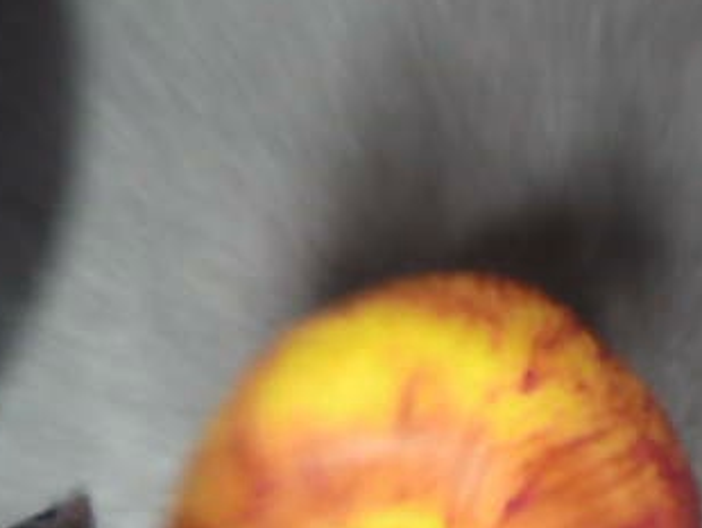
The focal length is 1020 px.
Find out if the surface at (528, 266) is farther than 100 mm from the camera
Yes
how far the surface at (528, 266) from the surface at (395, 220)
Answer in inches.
1.0 in
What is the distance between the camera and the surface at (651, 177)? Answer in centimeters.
17.0 cm
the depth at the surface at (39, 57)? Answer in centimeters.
18.5 cm
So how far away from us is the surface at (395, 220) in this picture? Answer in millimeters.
176 mm
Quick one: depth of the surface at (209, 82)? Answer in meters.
0.181 m
